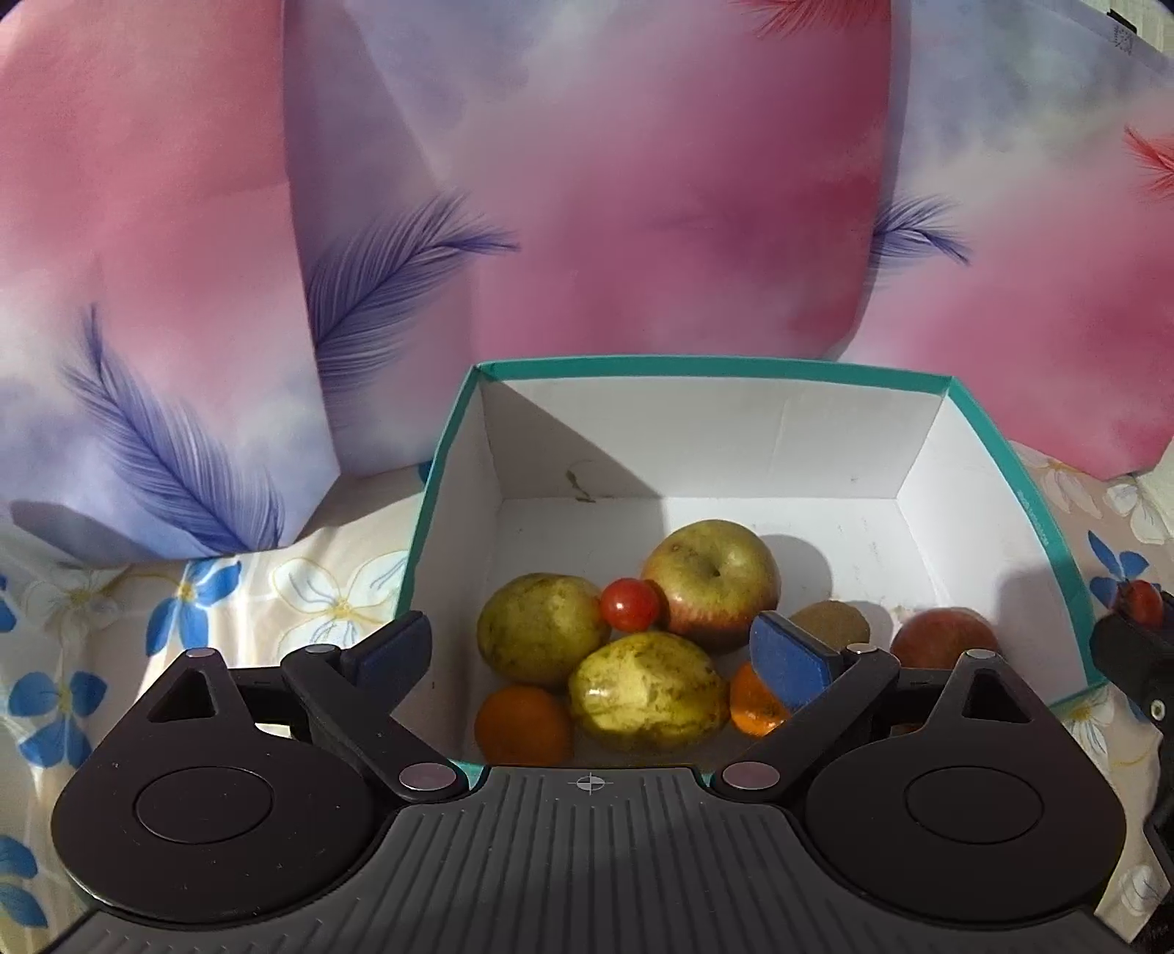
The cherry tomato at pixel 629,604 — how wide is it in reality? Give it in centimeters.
The cherry tomato at pixel 629,604: about 2.6 cm.
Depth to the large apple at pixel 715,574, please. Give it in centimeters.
Looks like 24.8 cm.
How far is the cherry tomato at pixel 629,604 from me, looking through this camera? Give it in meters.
Close to 0.236 m.
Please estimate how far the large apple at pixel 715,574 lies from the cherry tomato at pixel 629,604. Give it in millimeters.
Just about 44 mm.
